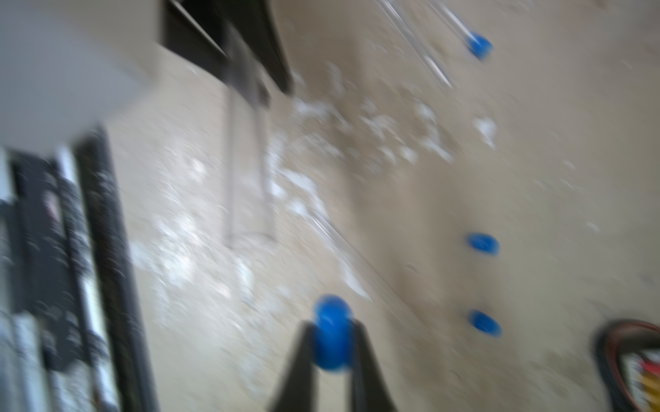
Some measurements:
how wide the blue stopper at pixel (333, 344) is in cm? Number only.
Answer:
1.3
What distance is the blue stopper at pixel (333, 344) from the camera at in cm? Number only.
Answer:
8.4
